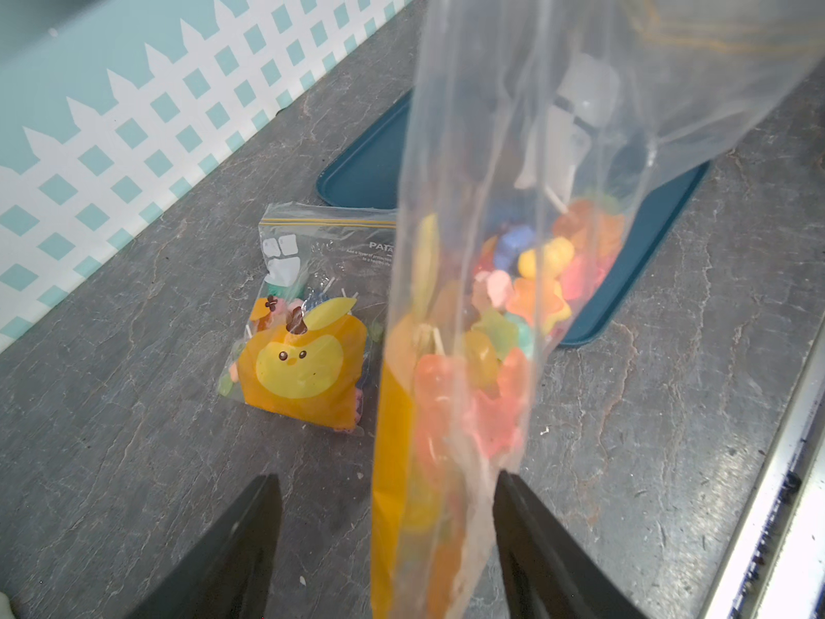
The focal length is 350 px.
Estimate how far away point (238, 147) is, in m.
0.629
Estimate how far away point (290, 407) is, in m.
0.303
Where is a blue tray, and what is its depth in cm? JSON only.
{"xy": [357, 183], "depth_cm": 46.4}
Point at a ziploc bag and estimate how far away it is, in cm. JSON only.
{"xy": [302, 364], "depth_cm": 30.4}
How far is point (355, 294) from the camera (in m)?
0.333
